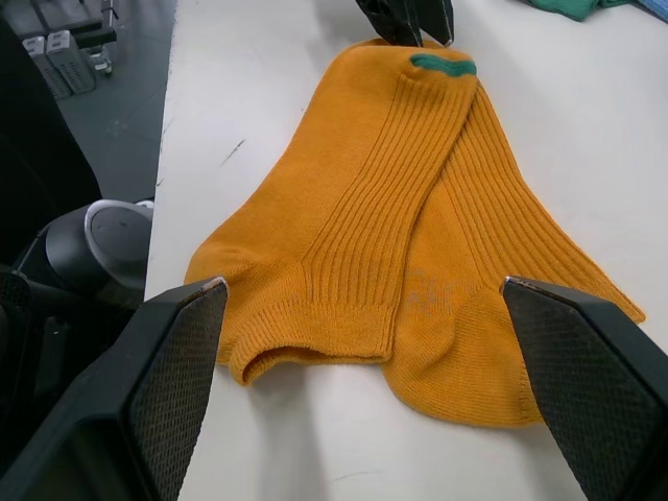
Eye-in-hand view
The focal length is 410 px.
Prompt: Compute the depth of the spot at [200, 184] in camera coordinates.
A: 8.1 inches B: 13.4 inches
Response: A

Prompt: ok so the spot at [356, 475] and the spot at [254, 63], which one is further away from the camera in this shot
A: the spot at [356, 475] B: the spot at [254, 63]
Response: B

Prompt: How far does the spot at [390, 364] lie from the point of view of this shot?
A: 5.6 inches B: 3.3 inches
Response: A

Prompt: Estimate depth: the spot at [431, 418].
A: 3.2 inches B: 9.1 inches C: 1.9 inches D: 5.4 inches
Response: D

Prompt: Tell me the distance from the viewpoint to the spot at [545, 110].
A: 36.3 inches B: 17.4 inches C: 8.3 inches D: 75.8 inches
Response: C

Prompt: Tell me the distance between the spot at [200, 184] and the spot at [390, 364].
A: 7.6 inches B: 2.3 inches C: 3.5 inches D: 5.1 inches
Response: D

